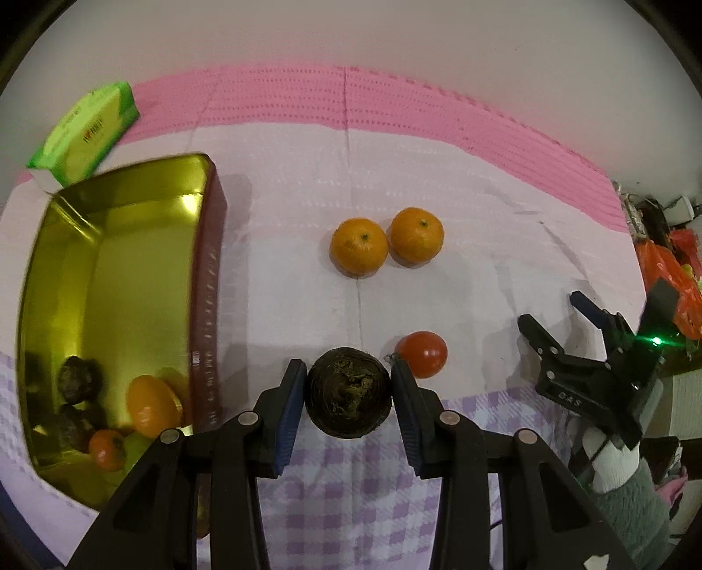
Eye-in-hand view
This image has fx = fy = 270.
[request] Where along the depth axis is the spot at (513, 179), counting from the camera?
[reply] It's 25.1 cm away.
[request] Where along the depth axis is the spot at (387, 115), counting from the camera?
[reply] It's 24.4 cm away.
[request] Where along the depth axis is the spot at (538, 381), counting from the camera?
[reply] It's 15.7 cm away.
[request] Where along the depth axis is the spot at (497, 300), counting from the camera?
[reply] It's 20.2 cm away.
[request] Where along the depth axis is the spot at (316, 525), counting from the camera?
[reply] It's 13.2 cm away.
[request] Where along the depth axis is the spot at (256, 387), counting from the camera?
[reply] It's 15.4 cm away.
